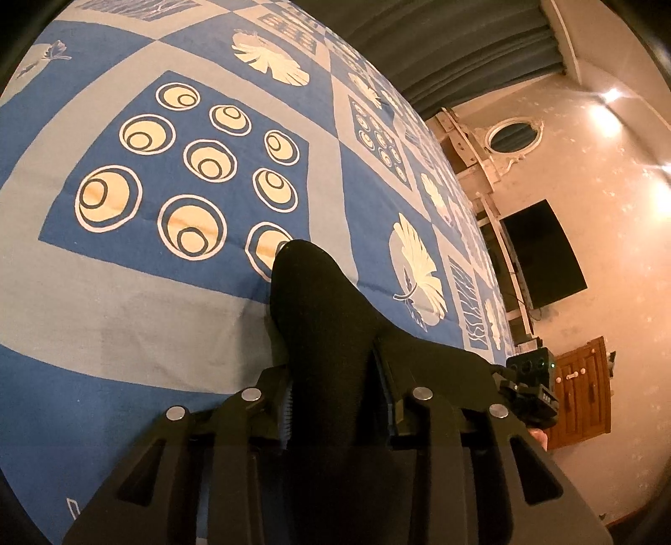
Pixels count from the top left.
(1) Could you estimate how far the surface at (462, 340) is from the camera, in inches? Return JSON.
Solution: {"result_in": 14}
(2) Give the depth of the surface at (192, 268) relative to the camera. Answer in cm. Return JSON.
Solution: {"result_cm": 10}
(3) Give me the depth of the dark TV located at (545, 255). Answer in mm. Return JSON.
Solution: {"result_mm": 1477}
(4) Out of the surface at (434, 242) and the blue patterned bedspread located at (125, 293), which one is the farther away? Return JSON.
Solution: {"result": "surface at (434, 242)"}
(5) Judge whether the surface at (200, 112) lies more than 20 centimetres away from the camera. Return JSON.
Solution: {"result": false}
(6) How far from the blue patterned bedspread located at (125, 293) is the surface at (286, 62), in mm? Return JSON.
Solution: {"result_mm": 372}
